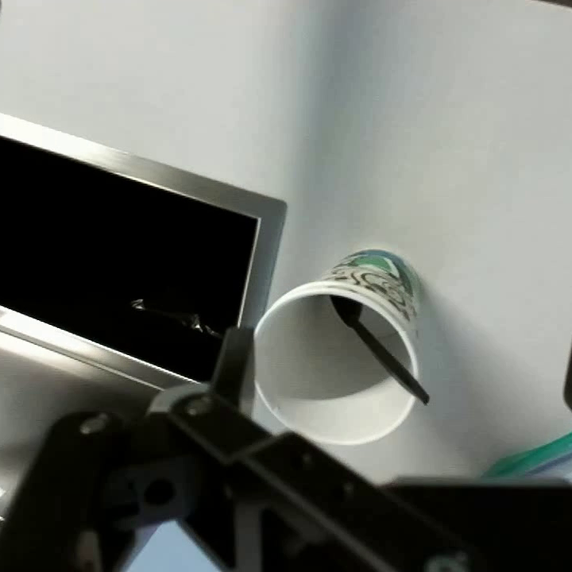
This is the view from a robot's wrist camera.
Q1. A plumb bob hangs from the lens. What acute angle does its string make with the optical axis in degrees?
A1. 28

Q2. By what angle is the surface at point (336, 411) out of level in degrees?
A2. 85

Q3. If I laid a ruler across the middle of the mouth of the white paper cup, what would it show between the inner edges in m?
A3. 0.082

